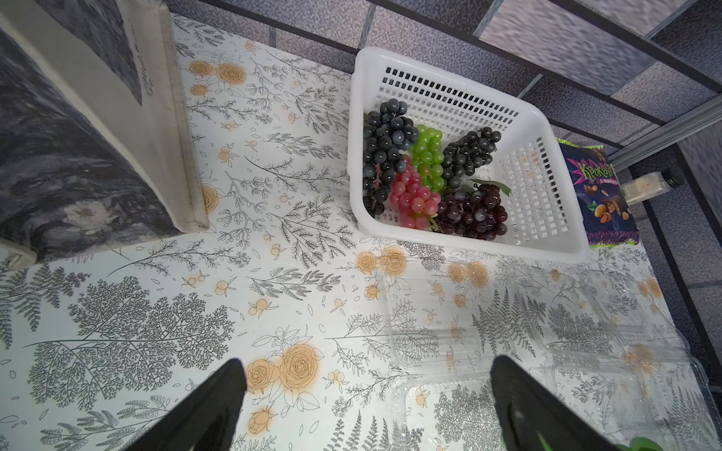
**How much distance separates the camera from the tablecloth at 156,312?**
approximately 26 cm

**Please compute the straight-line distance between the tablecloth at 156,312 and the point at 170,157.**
approximately 16 cm

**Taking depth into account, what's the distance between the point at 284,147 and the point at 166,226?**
approximately 18 cm

